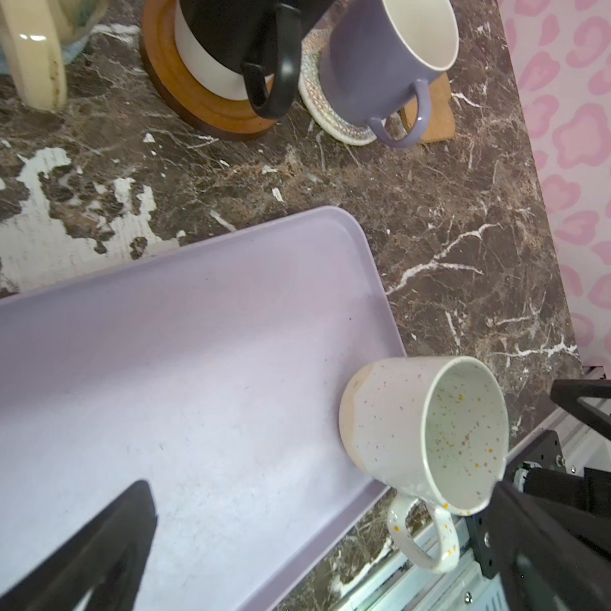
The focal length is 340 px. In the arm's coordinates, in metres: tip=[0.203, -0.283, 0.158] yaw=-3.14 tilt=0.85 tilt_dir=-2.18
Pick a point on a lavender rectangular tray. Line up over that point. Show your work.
Lavender rectangular tray: pixel (169, 370)
Where the gripper would land: (185, 433)
Gap right in the picture ≈ -0.012 m
Gap up in the picture ≈ 0.036 m
Picture right, in the arm's axes = (cos(yaw), sin(yaw)) = (cos(-3.14), sin(-3.14)) = (-1.000, -0.002)
Picture up, in the arm's axes = (-sin(yaw), cos(yaw)) = (0.002, -1.000)
Move = gap right · picture right + gap up · picture up = -0.012 · (-1.000, -0.002) + 0.036 · (0.002, -1.000) = (0.012, -0.036) m
Target = tip + move = (0.203, -0.283) + (0.012, -0.036) = (0.215, -0.319) m
Length of the move = √(0.012² + (-0.036)²) = 0.038 m
Already lined up (within 0.02 m)? 0.038 ≥ 0.02, so no
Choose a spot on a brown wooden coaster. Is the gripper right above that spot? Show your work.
Brown wooden coaster: pixel (223, 117)
Where the gripper would land: (185, 433)
Gap right in the picture ≈ 0.009 m
Gap up in the picture ≈ 0.204 m
Picture right, in the arm's axes = (cos(yaw), sin(yaw)) = (cos(-3.14), sin(-3.14)) = (-1.000, -0.002)
Picture up, in the arm's axes = (-sin(yaw), cos(yaw)) = (0.002, -1.000)
Move = gap right · picture right + gap up · picture up = 0.009 · (-1.000, -0.002) + 0.204 · (0.002, -1.000) = (-0.009, -0.204) m
Target = tip + move = (0.203, -0.283) + (-0.009, -0.204) = (0.194, -0.487) m
Length of the move = √((-0.009)² + (-0.204)²) = 0.204 m
Lined up (within 0.02 m)? 0.204 ≥ 0.02, so no
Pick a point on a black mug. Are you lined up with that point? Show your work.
Black mug: pixel (250, 34)
Where the gripper would land: (185, 433)
Gap right in the picture ≈ 0.003 m
Gap up in the picture ≈ 0.211 m
Picture right, in the arm's axes = (cos(yaw), sin(yaw)) = (cos(-3.14), sin(-3.14)) = (-1.000, -0.002)
Picture up, in the arm's axes = (-sin(yaw), cos(yaw)) = (0.002, -1.000)
Move = gap right · picture right + gap up · picture up = 0.003 · (-1.000, -0.002) + 0.211 · (0.002, -1.000) = (-0.003, -0.211) m
Target = tip + move = (0.203, -0.283) + (-0.003, -0.211) = (0.200, -0.494) m
Length of the move = √((-0.003)² + (-0.211)²) = 0.211 m
Lined up (within 0.02 m)? 0.211 ≥ 0.02, so no
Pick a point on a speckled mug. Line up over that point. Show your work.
Speckled mug: pixel (423, 408)
Where the gripper would land: (185, 433)
Gap right in the picture ≈ 0.109 m
Gap up in the picture ≈ 0.015 m
Picture right, in the arm's axes = (cos(yaw), sin(yaw)) = (cos(-3.14), sin(-3.14)) = (-1.000, -0.002)
Picture up, in the arm's axes = (-sin(yaw), cos(yaw)) = (0.002, -1.000)
Move = gap right · picture right + gap up · picture up = 0.109 · (-1.000, -0.002) + 0.015 · (0.002, -1.000) = (-0.109, -0.015) m
Target = tip + move = (0.203, -0.283) + (-0.109, -0.015) = (0.094, -0.298) m
Length of the move = √((-0.109)² + (-0.015)²) = 0.110 m
Already lined up (within 0.02 m)? 0.110 ≥ 0.02, so no
